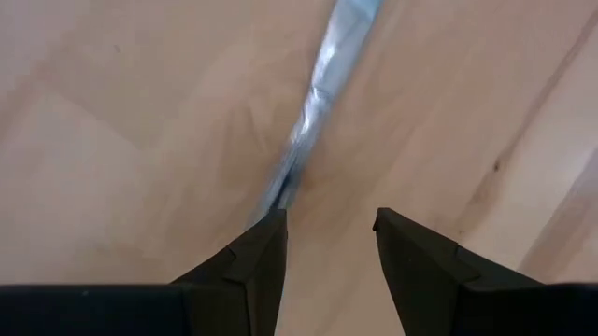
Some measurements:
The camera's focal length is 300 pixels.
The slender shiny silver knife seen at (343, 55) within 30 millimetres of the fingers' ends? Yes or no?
No.
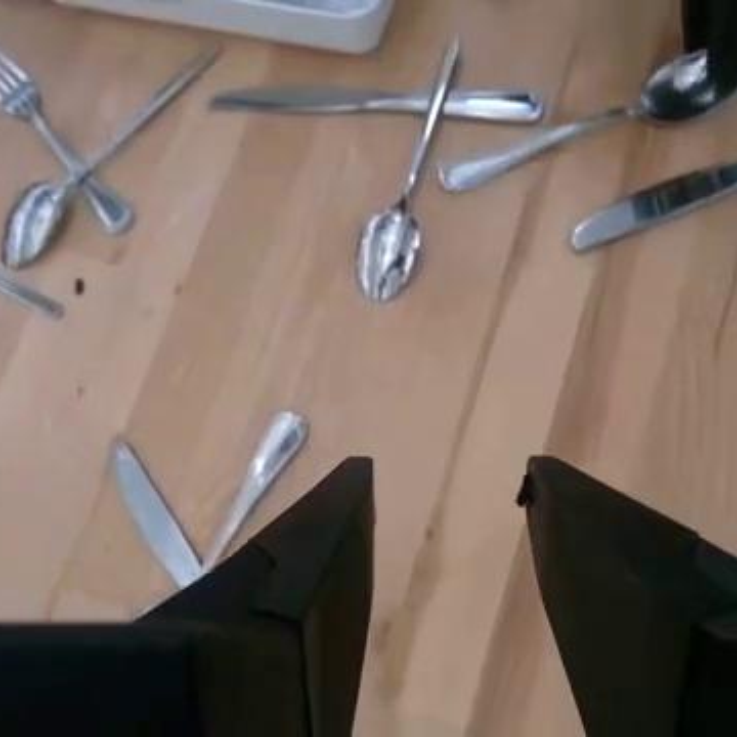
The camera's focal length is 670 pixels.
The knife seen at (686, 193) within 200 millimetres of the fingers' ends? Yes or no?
No.
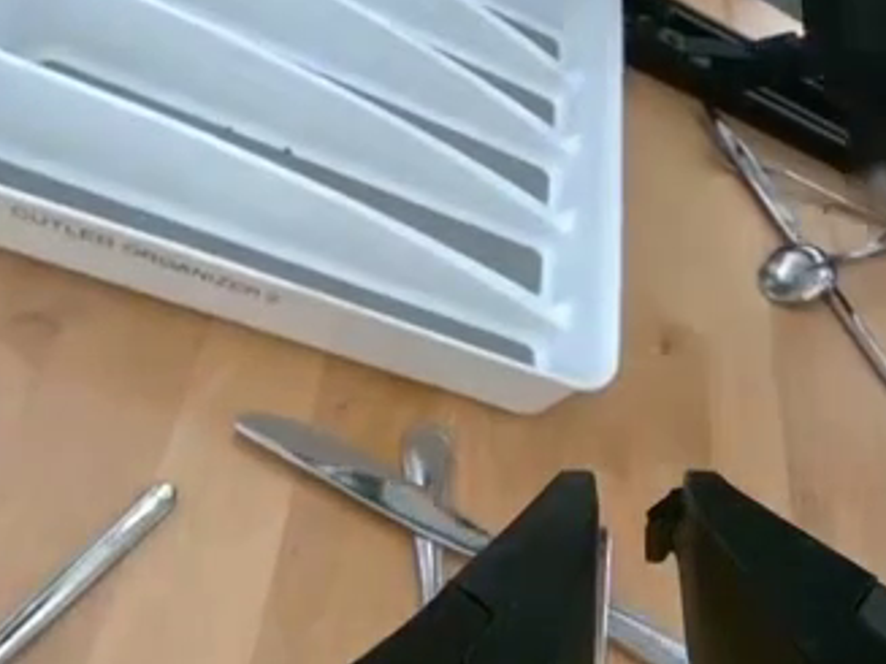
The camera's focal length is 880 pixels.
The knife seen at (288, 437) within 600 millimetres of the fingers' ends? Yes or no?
Yes.
